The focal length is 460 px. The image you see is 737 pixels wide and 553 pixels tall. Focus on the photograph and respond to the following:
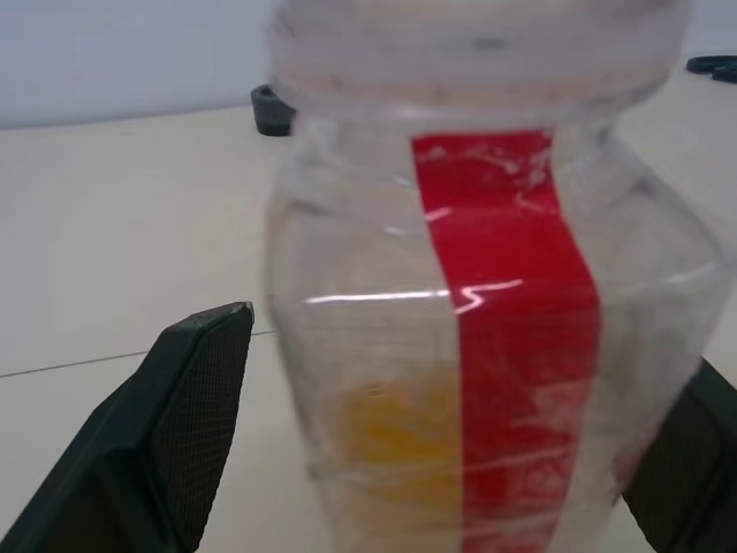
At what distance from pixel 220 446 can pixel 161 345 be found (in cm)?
2.0

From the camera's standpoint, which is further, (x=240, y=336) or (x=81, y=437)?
(x=240, y=336)

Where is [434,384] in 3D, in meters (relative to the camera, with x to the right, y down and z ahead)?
(0.013, 0.020, 0.086)

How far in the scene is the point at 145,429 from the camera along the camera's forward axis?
0.191ft

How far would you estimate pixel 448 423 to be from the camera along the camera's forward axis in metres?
0.080

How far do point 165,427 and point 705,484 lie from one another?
0.077 meters

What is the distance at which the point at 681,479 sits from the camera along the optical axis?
6.8cm

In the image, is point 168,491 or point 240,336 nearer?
point 168,491

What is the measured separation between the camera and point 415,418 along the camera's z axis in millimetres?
83

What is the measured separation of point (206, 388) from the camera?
0.073 meters

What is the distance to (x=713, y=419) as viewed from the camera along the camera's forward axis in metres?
0.063

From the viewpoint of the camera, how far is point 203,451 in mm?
70

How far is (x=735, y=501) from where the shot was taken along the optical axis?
0.061 meters

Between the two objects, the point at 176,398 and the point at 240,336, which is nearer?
the point at 176,398

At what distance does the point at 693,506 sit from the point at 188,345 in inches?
3.13

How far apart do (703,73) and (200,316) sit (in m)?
0.517

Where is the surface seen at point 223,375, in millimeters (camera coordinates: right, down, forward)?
(-26, 17, 81)
